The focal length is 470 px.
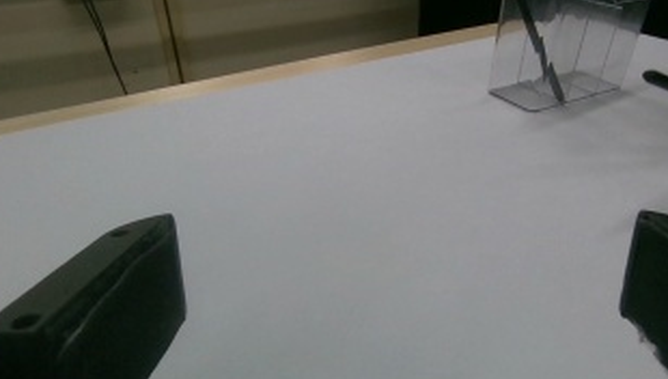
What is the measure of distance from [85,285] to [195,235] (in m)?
0.209

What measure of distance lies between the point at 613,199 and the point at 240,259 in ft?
0.771

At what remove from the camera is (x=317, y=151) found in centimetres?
35.1

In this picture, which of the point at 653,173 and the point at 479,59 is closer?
the point at 653,173

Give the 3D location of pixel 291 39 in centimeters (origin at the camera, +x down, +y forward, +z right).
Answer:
(-52.6, 166.8, -14.6)

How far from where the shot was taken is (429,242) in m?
0.260

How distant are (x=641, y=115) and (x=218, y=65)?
1.388 meters

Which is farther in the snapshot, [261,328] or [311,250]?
[311,250]

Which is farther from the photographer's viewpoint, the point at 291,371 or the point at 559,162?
the point at 559,162

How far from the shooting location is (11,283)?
24.2cm

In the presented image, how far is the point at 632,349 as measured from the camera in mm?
196

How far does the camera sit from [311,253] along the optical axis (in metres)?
0.256

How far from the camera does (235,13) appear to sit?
1.523 metres

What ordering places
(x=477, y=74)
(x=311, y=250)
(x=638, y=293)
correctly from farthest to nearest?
1. (x=477, y=74)
2. (x=311, y=250)
3. (x=638, y=293)

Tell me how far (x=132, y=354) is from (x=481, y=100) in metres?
0.405

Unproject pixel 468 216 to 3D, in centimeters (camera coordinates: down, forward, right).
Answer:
(1.6, 27.9, 8.2)

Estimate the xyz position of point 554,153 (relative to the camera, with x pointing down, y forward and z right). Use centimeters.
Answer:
(-2.6, 34.0, 16.5)

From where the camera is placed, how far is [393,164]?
1.092 feet

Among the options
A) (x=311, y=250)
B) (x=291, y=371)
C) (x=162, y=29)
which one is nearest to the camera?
(x=291, y=371)

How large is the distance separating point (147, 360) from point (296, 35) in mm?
1691

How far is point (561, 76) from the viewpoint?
1.291 ft

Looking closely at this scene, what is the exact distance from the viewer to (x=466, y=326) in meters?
0.210
